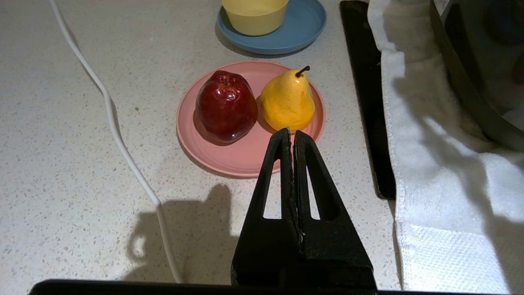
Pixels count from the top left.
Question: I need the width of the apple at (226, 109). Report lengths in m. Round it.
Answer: roughly 0.08 meters

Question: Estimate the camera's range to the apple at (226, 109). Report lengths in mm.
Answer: roughly 305 millimeters

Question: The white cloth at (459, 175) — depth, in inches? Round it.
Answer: roughly 13 inches

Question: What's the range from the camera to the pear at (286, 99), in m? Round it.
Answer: roughly 0.32 meters

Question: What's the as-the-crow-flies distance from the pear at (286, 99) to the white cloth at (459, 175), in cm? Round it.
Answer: roughly 24 centimeters

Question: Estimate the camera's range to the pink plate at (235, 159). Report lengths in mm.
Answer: roughly 352 millimeters

